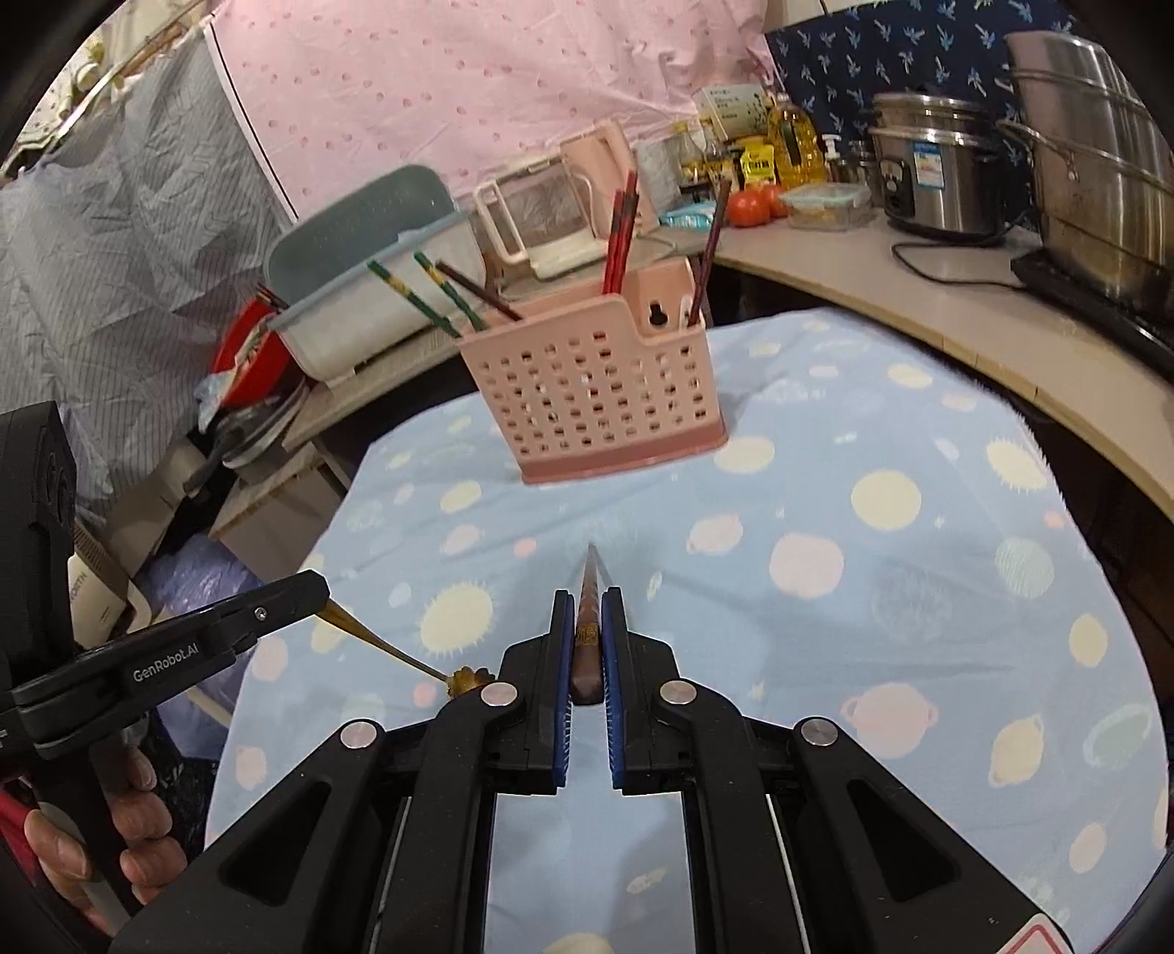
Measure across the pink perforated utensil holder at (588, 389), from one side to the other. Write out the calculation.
True size: about 16.0 cm
Edges: (569, 285), (614, 471)
Size in the image = sqrt((614 - 569)^2 + (471 - 285)^2) = 191 px
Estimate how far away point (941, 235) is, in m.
0.481
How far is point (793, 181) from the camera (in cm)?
72.4
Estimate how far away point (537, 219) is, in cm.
89.9
